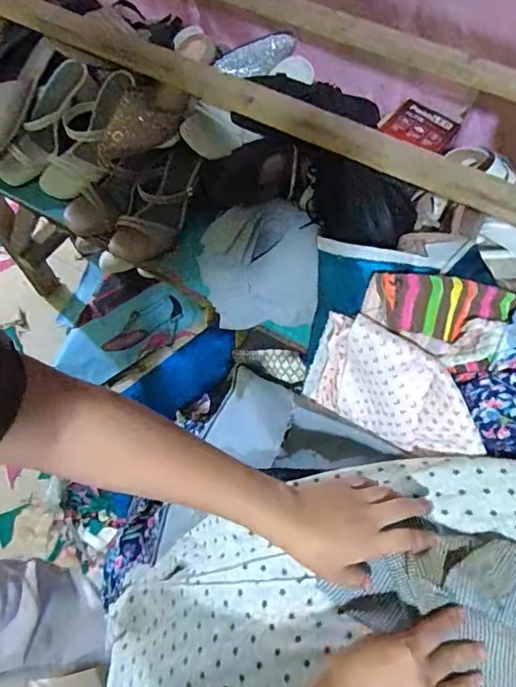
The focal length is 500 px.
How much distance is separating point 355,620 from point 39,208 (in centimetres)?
71.9

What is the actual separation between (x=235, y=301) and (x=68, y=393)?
0.352 m

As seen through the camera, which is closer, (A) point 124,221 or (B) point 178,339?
(A) point 124,221

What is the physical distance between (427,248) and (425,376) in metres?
0.146

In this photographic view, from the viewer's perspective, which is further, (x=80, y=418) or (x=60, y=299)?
(x=60, y=299)

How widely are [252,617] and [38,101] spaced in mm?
839

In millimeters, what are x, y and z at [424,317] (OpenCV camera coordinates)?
(183, -29, 539)

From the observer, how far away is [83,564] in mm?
1141

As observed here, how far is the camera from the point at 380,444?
592mm

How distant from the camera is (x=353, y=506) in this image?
1.478 ft

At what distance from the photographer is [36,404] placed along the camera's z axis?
13.76 inches

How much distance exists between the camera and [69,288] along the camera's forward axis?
1.449 meters

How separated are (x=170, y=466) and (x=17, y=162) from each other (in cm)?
66.0

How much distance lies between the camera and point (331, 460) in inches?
24.26

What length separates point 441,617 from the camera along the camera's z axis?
44.7cm

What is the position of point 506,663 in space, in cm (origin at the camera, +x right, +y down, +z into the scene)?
(22.1, 28.2, 45.7)

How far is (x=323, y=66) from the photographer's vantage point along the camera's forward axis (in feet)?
2.479

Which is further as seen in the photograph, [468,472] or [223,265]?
[223,265]

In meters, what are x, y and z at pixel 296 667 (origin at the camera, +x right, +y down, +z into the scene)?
(0.037, 0.294, 0.483)

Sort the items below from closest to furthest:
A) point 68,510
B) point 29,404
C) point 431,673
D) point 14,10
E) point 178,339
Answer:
point 29,404 < point 431,673 < point 14,10 < point 68,510 < point 178,339

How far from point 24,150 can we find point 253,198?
1.313ft

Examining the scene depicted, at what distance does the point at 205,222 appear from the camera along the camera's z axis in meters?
0.740

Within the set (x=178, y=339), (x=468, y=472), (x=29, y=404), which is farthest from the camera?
(x=178, y=339)
